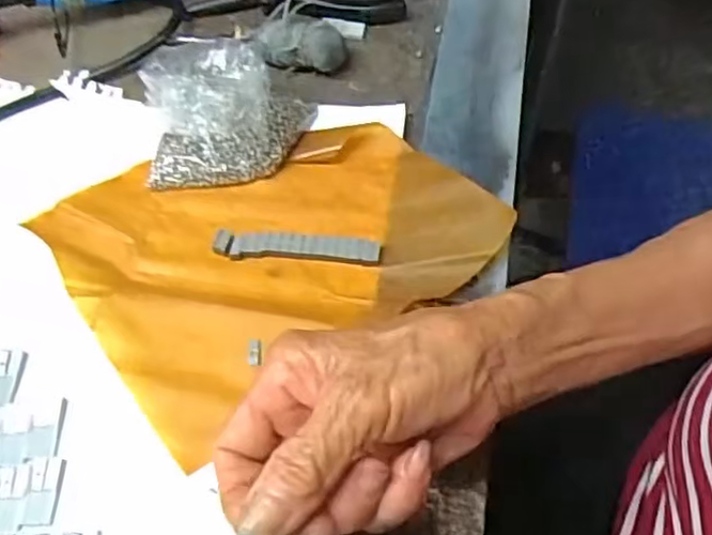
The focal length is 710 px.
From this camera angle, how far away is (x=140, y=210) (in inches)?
15.17

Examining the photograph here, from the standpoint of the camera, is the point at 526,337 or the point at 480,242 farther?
the point at 480,242

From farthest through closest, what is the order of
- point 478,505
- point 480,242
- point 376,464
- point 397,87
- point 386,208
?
1. point 397,87
2. point 386,208
3. point 480,242
4. point 478,505
5. point 376,464

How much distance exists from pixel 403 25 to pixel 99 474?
33.3cm

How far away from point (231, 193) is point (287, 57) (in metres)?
0.10

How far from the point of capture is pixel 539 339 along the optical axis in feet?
0.85

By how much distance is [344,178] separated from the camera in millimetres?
387

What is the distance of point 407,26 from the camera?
0.47 meters

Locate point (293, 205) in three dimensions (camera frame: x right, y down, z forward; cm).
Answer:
(-3.4, -3.3, 37.9)

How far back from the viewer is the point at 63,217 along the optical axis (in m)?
0.38

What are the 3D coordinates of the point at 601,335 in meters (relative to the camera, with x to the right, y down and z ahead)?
(0.095, 0.026, 0.277)

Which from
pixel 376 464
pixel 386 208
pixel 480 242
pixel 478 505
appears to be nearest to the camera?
pixel 376 464

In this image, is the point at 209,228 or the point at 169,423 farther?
the point at 209,228

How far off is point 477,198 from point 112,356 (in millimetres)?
189

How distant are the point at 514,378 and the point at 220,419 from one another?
0.410 feet

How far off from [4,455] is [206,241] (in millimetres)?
137

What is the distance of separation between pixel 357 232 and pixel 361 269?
0.03 m

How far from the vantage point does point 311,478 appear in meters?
0.23

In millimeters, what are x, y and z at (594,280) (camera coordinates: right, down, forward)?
(94, 5, 282)

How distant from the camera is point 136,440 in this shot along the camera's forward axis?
0.980 ft

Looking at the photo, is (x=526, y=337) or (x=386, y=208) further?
(x=386, y=208)

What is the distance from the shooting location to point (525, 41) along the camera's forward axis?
45.2 cm

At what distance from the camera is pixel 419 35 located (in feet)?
1.52
